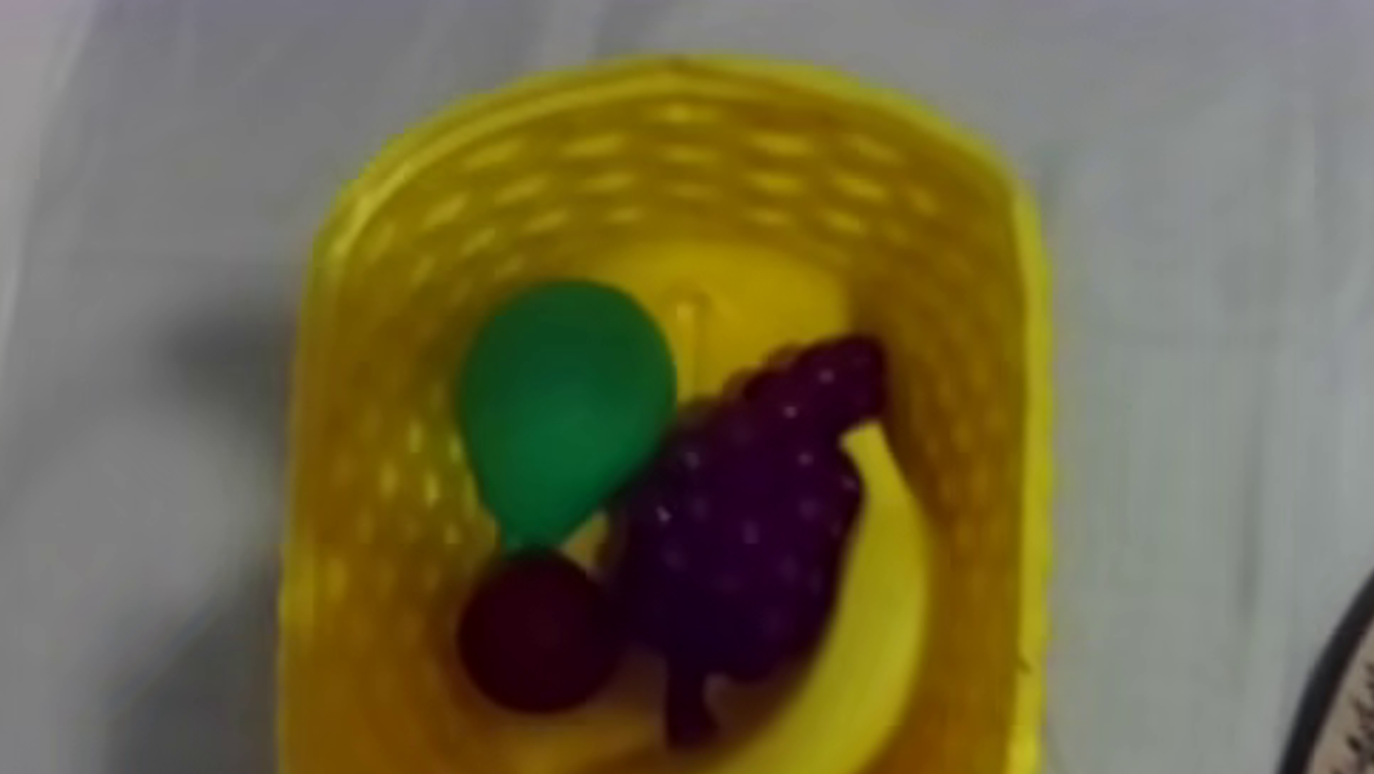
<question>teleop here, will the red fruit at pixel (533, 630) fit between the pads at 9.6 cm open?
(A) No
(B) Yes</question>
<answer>B</answer>
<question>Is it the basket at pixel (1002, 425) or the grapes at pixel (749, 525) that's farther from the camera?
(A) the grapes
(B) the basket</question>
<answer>A</answer>
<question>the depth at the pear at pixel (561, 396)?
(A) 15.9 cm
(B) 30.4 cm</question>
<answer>B</answer>
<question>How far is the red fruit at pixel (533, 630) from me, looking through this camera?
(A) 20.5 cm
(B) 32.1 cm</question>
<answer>B</answer>
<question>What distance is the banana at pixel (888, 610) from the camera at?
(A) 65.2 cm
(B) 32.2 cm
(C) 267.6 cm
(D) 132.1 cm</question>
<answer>B</answer>
